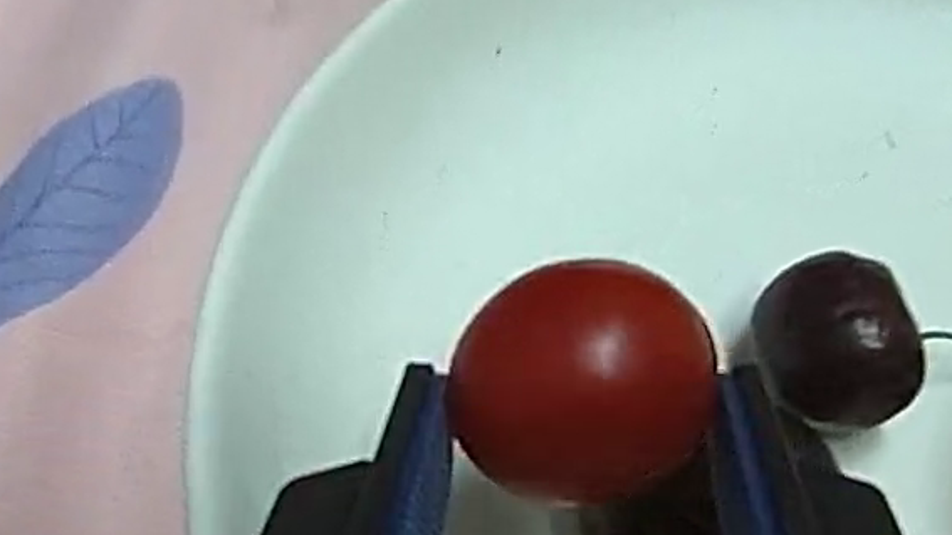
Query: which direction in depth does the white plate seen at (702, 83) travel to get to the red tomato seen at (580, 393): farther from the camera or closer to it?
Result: closer
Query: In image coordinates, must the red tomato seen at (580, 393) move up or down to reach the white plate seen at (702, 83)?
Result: up
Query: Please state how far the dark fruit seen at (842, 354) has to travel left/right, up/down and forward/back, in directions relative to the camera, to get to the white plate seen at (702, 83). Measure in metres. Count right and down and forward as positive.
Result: (-0.01, -0.04, 0.06)
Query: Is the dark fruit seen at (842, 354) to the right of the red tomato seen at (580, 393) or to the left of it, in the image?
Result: right
